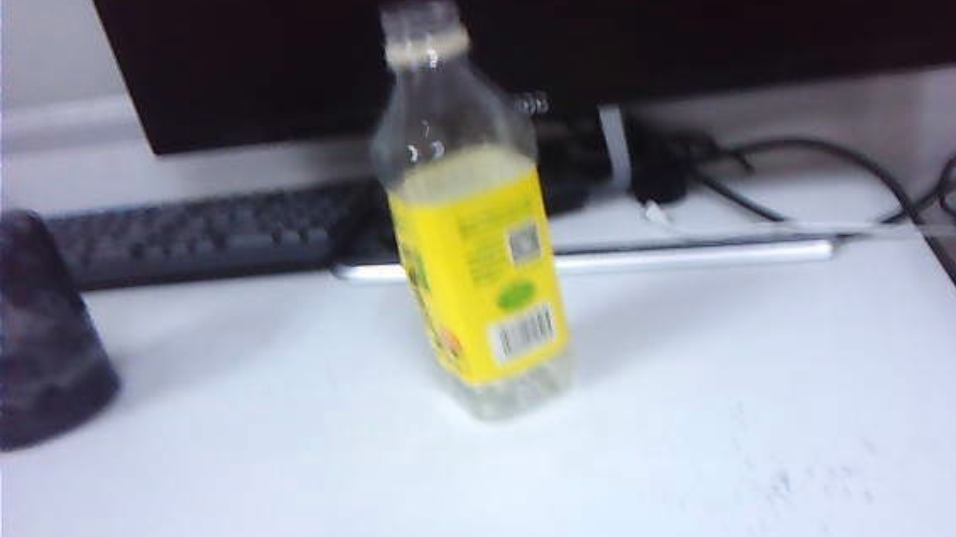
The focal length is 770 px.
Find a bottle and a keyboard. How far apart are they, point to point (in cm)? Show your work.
Bottle: at (451, 144), depth ≈ 28.7 cm
Keyboard: at (267, 232), depth ≈ 52.3 cm
Offset across the image ≈ 15.5 cm
Depth offset = 52.3 - 28.7 = 23.6 cm
Straight-line distance = √(offset across the image² + depth offset²) = √(15.5² + 23.6²) = 28.2 cm
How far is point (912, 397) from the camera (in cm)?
31.1
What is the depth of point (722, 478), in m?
0.287
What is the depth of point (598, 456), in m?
0.309
